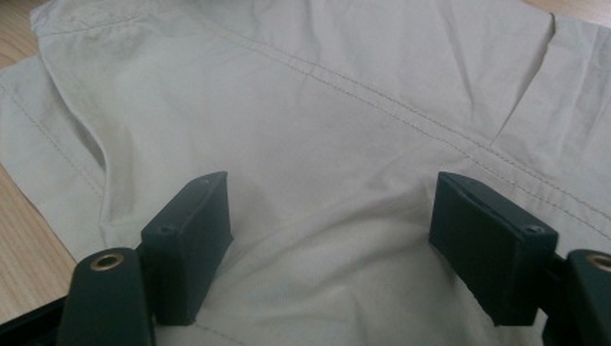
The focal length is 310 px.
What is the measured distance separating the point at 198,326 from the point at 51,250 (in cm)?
6.3

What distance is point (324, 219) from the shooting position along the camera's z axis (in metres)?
0.104

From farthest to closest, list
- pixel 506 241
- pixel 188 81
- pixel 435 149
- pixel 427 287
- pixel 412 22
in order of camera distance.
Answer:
pixel 412 22 → pixel 188 81 → pixel 435 149 → pixel 427 287 → pixel 506 241

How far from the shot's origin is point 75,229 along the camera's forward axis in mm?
106

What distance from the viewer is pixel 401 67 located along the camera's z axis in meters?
0.144

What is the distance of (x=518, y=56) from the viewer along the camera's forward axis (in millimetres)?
141

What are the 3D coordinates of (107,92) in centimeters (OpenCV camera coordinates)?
(-8.6, -3.5, 13.5)

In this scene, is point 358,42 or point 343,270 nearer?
point 343,270

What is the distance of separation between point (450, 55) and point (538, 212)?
8.0 cm

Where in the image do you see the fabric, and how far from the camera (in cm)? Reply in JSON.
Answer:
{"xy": [324, 216], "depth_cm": 10.5}

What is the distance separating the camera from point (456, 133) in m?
0.121

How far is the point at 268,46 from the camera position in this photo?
0.508 feet

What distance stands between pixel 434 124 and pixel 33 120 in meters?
0.164

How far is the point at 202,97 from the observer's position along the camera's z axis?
134 mm

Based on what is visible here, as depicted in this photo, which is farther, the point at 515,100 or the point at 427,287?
the point at 515,100

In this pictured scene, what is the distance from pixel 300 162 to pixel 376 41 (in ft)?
0.270

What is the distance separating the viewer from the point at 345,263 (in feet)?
0.317

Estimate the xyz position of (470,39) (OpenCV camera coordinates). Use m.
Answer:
(0.080, -0.064, 0.150)
